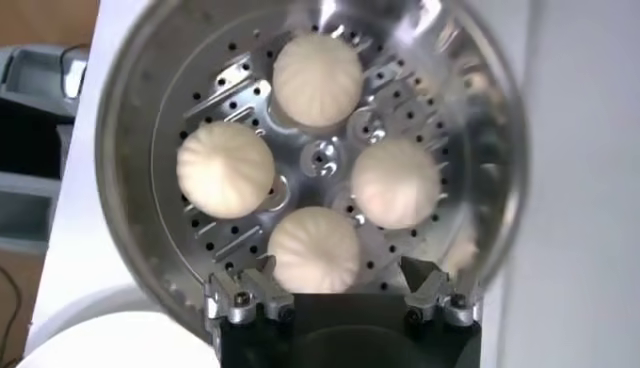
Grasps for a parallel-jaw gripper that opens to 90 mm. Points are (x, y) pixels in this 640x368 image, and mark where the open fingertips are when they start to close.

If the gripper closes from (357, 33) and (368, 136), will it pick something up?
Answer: No

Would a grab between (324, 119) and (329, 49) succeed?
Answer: No

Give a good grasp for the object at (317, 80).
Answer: [[263, 73], [368, 96]]

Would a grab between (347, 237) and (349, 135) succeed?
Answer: No

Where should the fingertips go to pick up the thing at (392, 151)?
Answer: [[383, 131], [401, 236]]

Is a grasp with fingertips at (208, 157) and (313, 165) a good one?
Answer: No

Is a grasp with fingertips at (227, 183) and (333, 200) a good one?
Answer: No

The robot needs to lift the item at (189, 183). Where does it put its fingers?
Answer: [[204, 222], [253, 120]]

